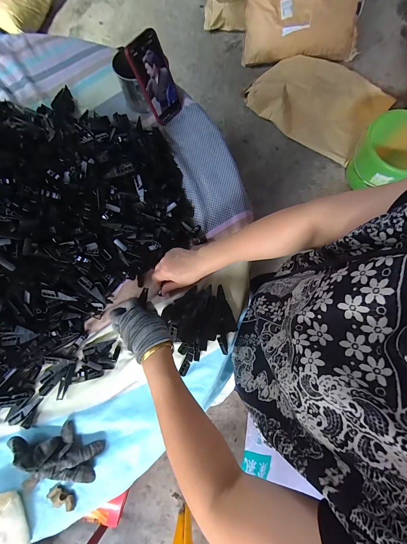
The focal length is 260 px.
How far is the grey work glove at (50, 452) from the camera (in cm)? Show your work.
Opposite edges: (6, 443), (103, 451)
Actual size across the line of sight ≈ 17.3 cm
Size in the image = √((103 − 6)² + (451 − 443)²) = 97 px
Distance = focal length × actual size / size in the image = 260 × 17.3 / 97 = 46.4 cm
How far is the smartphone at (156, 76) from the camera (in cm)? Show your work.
Opposite edges: (137, 36), (171, 119)
Actual size across the line of sight ≈ 19.6 cm
Size in the image = √((171 − 137)² + (119 − 36)²) = 90 px
Distance = focal length × actual size / size in the image = 260 × 19.6 / 90 = 56.6 cm
